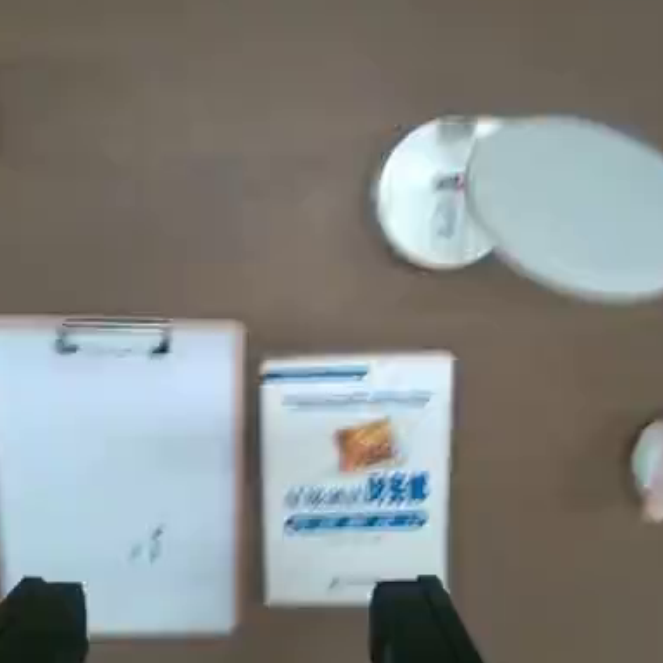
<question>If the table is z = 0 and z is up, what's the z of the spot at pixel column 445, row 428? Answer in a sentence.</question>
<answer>Relative to the table, the height of the spot at pixel column 445, row 428 is 0.015 m.</answer>
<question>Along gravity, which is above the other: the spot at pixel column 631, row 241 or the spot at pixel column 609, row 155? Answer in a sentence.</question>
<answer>Of the spot at pixel column 631, row 241 and the spot at pixel column 609, row 155, the spot at pixel column 631, row 241 is higher.</answer>
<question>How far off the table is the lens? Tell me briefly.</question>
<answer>The camera is 0.587 m above the table.</answer>
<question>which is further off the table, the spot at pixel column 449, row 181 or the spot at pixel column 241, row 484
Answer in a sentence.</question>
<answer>Of the spot at pixel column 449, row 181 and the spot at pixel column 241, row 484, the spot at pixel column 449, row 181 is higher.</answer>
